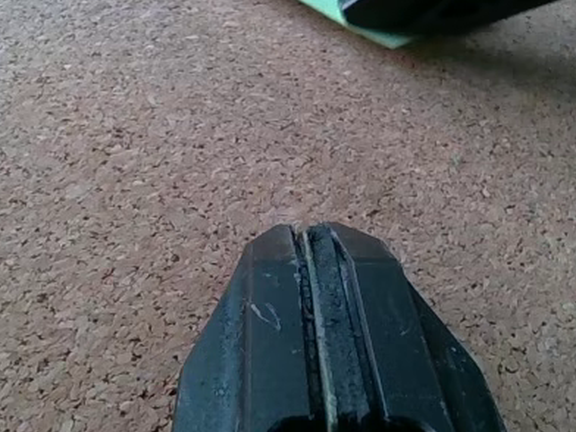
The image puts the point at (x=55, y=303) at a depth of 9.9 cm.
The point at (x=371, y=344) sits 6.7 cm from the camera.
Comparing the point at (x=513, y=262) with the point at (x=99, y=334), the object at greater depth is the point at (x=513, y=262).
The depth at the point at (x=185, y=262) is 10.9 cm.
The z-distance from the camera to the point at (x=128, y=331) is 9.8 cm.
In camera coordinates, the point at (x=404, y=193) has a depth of 12.9 cm.
